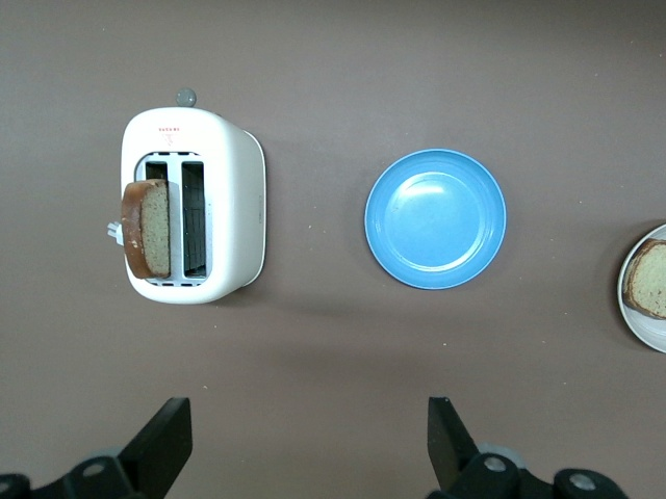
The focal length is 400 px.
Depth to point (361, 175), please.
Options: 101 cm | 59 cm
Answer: 59 cm
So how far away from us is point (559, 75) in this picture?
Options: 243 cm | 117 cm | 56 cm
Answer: 56 cm
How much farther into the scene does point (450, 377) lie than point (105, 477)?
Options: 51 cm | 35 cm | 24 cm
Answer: 51 cm
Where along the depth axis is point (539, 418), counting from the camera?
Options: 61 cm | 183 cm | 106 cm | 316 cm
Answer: 61 cm
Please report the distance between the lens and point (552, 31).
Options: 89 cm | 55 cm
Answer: 55 cm
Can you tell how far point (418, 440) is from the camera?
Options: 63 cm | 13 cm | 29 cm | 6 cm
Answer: 63 cm
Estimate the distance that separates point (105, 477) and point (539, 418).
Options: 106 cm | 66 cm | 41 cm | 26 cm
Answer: 66 cm
